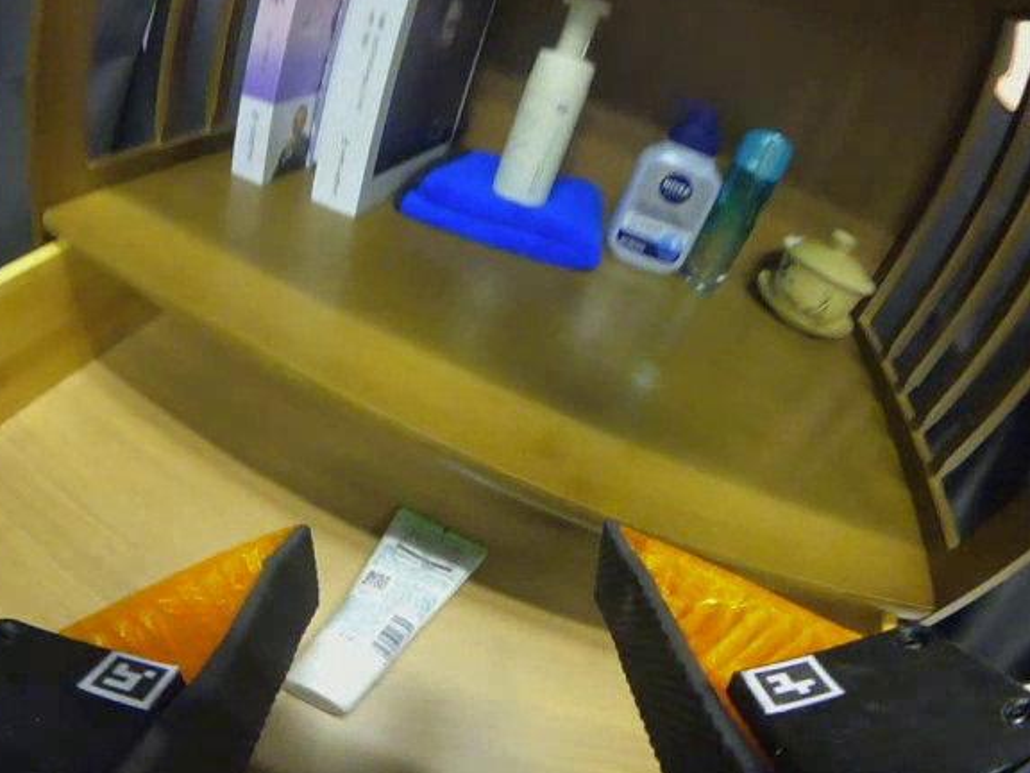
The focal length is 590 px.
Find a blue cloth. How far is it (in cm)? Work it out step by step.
Position in the image: (551, 233)
Opposite edges: (421, 182), (600, 231)
Size in the image = sqrt((600 - 421)^2 + (231 - 182)^2) = 186 px
True size: about 11.7 cm
Distance = focal length * true size / size in the image = 590 * 11.7 / 186 = 37.1 cm
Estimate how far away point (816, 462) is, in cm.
25.1
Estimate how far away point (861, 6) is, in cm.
28.8
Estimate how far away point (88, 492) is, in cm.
24.7
